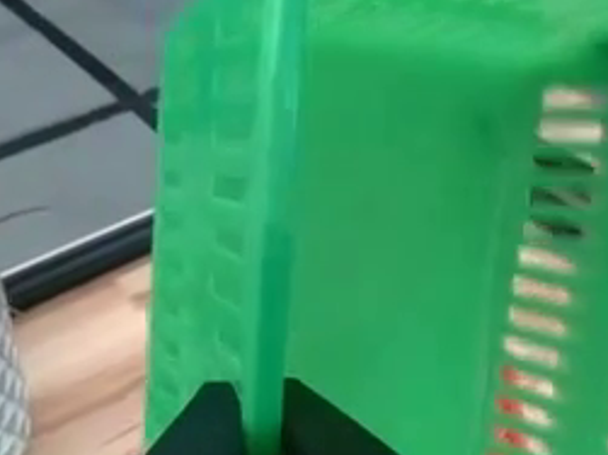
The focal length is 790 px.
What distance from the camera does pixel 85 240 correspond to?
56.7cm

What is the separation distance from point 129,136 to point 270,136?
226.4 cm

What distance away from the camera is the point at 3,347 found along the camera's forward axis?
0.376 m

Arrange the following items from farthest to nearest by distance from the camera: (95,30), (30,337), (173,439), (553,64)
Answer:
(95,30), (30,337), (553,64), (173,439)

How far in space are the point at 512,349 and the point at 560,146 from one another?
0.156 feet

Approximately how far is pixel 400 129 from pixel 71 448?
13.60 inches

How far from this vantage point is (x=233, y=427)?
87mm

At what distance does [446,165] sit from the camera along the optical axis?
18.2 cm

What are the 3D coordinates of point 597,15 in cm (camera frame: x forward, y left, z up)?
(15.7, -5.2, 3.8)

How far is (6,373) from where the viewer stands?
383mm

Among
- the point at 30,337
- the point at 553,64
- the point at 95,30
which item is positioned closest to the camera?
the point at 553,64

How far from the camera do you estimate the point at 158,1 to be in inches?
118.13

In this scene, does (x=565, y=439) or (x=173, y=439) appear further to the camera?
(x=565, y=439)

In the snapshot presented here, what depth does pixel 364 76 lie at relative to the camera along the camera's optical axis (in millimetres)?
169

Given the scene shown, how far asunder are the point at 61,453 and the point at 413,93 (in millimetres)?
352

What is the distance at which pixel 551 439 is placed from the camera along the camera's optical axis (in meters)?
0.185

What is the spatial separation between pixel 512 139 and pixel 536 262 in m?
0.028

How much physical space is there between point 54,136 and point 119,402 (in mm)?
1914

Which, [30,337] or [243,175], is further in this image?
[30,337]

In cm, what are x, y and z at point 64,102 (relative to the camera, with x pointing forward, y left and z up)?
(239.2, 74.9, 39.0)

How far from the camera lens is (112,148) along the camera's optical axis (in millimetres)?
2227

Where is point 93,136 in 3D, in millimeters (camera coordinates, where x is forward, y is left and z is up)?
(2262, 621, 267)
